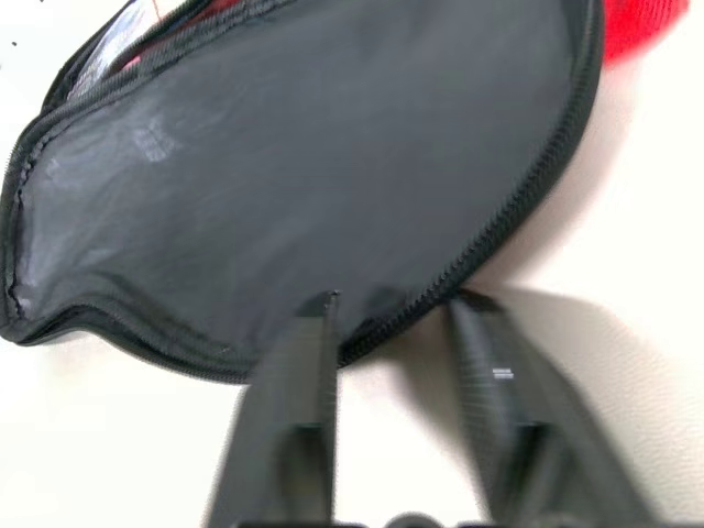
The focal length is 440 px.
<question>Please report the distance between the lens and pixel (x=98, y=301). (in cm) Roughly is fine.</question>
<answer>16 cm.</answer>
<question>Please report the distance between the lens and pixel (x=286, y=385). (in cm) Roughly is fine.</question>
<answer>7 cm.</answer>
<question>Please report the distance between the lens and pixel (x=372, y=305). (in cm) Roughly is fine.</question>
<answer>10 cm.</answer>
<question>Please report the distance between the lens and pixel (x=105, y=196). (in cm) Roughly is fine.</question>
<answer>19 cm.</answer>
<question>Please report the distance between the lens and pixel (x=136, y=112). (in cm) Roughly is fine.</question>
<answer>20 cm.</answer>
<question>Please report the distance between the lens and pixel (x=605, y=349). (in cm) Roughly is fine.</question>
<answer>9 cm.</answer>
